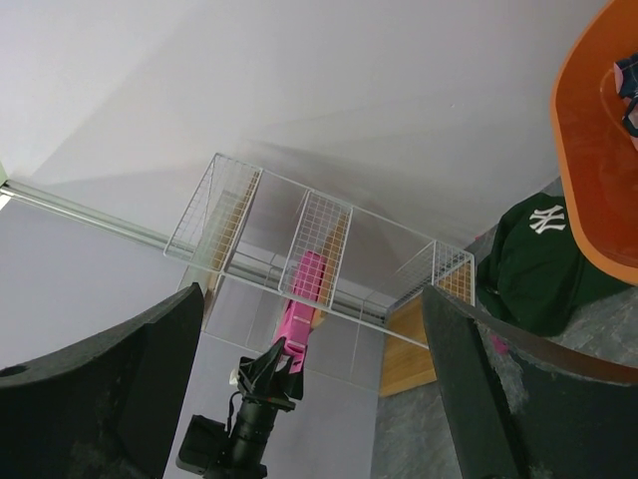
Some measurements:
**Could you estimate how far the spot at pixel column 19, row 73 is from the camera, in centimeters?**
Approximately 63.1 centimeters

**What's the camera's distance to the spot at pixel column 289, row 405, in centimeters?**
Approximately 56.6 centimeters

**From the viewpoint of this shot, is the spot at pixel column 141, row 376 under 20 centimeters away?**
Yes

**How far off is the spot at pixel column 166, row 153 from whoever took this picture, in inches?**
Approximately 27.9 inches

